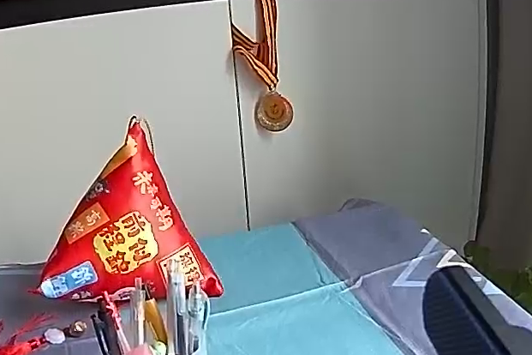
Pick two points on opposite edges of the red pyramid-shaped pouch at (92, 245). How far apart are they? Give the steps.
Real span ≈ 15.6 cm
Endpoints: (43, 270), (175, 206)
Apparent span = √((175 − 43)² + (270 − 206)²) = 147 px
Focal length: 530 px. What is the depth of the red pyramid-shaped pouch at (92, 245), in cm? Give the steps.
Distance from the camera = focal length × real span / apparent span = 530 × 15.6 / 147 = 56.2 cm
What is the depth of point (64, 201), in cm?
85.4
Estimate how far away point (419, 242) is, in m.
0.623
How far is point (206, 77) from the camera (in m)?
0.858
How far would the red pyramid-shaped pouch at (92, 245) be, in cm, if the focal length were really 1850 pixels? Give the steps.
Distance from the camera = focal length × real span / apparent span = 1850 × 15.6 / 147 = 196.3 cm
